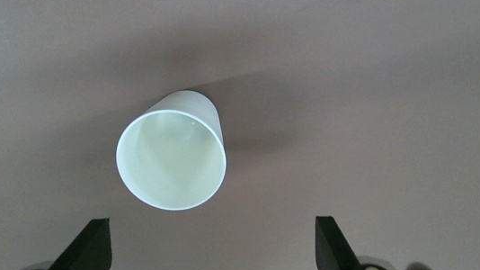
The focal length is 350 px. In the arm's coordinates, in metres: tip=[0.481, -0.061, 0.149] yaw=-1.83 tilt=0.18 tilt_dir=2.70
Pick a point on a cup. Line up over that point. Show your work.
Cup: at (171, 153)
Spot straight below the gripper: (227, 113)
Gap right in the picture ~ -0.048 m
Gap up in the picture ~ -0.028 m
Picture right, in the arm's axes = (cos(yaw), sin(yaw)) = (cos(-1.83), sin(-1.83)) = (-0.256, -0.967)
Picture up, in the arm's axes = (-sin(yaw), cos(yaw)) = (0.967, -0.256)
Move = gap right * picture right + gap up * picture up = -0.048 * (-0.256, -0.967) + (-0.028) * (0.967, -0.256) = (-0.015, 0.054) m
Target = tip + move = (0.481, -0.061) + (-0.015, 0.054) = (0.466, -0.007) m
Distance to move = sqrt((-0.015)**2 + 0.054**2) = 0.056 m
Lined up already (within 0.02 m)? 0.056 >= 0.02, so no
